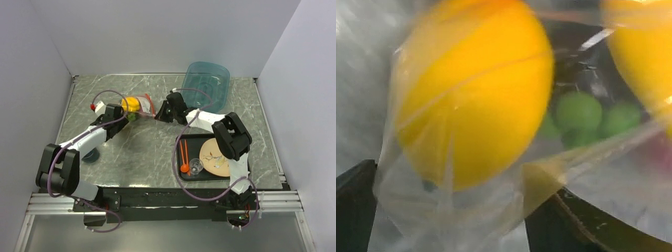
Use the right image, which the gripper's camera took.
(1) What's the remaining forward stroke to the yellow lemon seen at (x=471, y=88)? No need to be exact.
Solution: Moving straight along its axis, the tool tip reaches the level of the yellow lemon seen at (x=471, y=88) after 2 cm.
